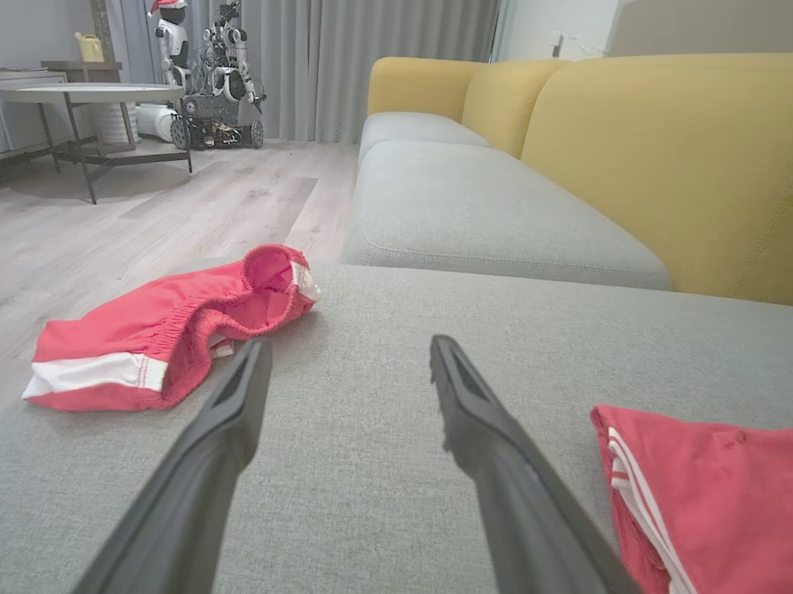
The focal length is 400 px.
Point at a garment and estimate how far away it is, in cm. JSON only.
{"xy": [121, 360], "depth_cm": 27.5}
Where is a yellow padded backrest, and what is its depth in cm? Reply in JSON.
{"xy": [712, 147], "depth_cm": 65.5}
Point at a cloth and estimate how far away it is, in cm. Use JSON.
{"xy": [741, 502], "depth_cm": 20.3}
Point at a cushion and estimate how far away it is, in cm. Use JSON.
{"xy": [458, 211], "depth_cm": 75.1}
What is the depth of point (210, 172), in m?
2.440
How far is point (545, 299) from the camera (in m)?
0.442
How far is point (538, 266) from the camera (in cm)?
65.2
